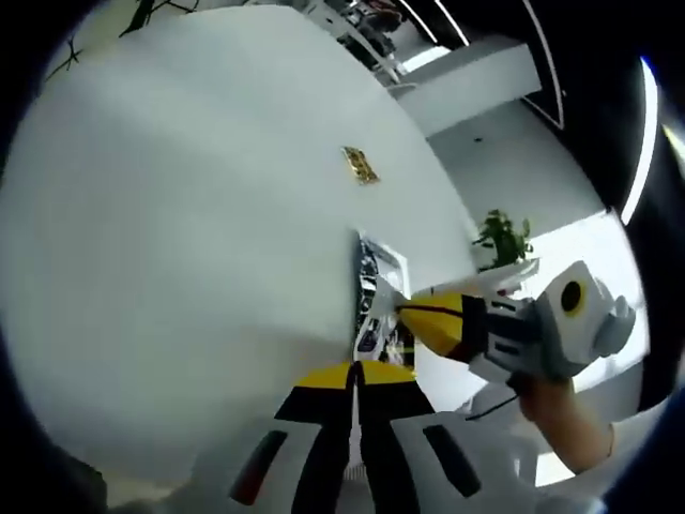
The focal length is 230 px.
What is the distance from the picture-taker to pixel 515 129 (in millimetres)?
2293

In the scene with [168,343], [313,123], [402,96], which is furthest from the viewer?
[402,96]

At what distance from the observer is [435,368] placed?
0.315 metres

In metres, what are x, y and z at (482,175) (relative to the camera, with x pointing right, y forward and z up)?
(1.855, 2.574, 1.125)

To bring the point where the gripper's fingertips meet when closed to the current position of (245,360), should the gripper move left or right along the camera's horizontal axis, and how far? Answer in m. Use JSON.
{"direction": "left", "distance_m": 0.060}

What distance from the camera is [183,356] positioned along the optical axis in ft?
0.300

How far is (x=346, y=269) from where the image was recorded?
22.2cm

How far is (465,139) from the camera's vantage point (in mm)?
2855

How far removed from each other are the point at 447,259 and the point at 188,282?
1.843ft

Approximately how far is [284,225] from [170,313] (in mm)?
112

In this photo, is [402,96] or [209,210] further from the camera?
[402,96]

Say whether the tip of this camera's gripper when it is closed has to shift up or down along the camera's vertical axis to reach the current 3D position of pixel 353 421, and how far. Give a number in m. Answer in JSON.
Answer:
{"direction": "down", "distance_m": 0.096}

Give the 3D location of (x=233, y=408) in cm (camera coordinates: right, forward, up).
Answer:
(-6.8, 10.1, -9.1)

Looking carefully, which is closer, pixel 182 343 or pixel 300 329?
pixel 182 343

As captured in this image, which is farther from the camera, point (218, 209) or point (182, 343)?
point (218, 209)

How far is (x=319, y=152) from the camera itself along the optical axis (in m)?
0.251

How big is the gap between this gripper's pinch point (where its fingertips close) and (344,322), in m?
0.072

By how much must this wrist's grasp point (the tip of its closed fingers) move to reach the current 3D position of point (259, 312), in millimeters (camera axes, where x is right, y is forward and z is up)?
(-56, 15, 14)

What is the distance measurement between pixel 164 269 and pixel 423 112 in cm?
314.9

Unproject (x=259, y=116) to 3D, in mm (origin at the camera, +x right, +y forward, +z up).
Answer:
(-91, 190, 146)

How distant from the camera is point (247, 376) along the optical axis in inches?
4.59

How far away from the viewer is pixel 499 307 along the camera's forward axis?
157 millimetres

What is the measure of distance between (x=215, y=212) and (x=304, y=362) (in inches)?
4.88

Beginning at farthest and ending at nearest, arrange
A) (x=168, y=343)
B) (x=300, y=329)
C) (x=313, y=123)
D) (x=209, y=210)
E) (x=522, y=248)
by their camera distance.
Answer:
(x=522, y=248) > (x=313, y=123) > (x=300, y=329) > (x=209, y=210) > (x=168, y=343)

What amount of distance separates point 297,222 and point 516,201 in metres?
3.000

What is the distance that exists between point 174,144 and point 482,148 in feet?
11.900

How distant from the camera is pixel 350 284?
22.0cm
